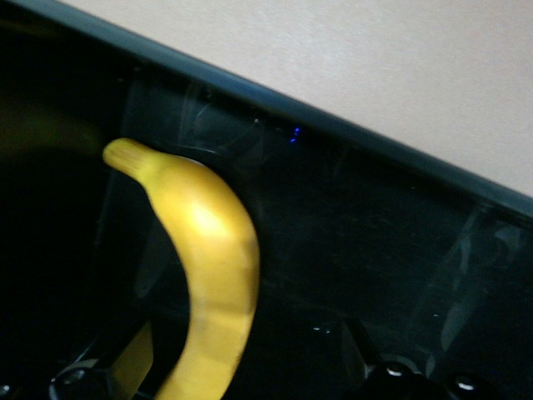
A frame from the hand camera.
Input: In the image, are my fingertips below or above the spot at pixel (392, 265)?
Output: Below.
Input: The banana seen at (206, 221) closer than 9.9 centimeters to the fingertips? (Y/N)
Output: Y.
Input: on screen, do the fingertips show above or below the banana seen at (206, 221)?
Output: Below.
